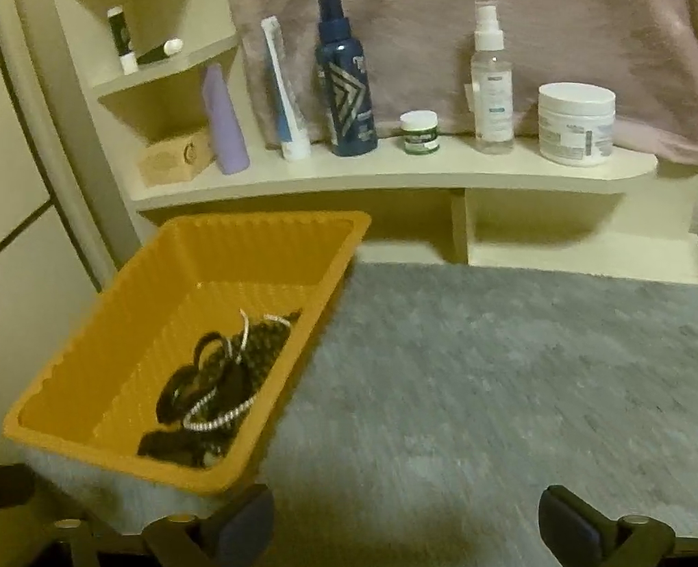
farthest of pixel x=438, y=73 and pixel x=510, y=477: Pixel x=438, y=73.
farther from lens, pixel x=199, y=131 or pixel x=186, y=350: Pixel x=199, y=131.
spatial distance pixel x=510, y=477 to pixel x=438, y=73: 0.34 m.
